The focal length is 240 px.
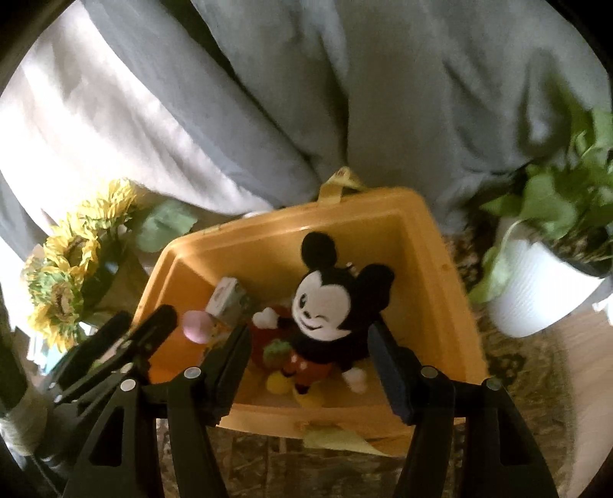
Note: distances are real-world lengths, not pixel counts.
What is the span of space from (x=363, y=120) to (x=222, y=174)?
0.825 feet

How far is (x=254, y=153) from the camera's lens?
0.749 feet

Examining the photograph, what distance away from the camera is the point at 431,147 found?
0.19m

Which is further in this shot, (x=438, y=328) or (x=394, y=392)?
(x=438, y=328)

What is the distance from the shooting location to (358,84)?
14.2cm

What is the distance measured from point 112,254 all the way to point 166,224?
0.09 meters

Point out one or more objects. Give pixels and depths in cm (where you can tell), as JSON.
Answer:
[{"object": "white pot", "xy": [532, 295]}, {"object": "orange bin", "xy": [440, 268], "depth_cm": 14.5}, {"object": "Mickey Mouse plush", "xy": [326, 302], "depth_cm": 17.3}]

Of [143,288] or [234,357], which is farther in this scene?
[143,288]

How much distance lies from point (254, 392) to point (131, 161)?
0.33m

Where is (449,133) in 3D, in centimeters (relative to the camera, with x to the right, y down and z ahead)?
(14.3, -13.3, 18.3)

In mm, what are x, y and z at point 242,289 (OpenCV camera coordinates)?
(-82, 32, 278)

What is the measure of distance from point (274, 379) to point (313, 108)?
27.4cm

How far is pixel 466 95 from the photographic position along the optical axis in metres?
0.18

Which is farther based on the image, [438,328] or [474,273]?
[474,273]

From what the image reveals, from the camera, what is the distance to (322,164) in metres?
0.26

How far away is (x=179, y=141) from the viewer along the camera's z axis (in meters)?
0.28

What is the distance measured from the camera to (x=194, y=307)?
0.27m

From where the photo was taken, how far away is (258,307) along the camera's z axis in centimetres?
31.0
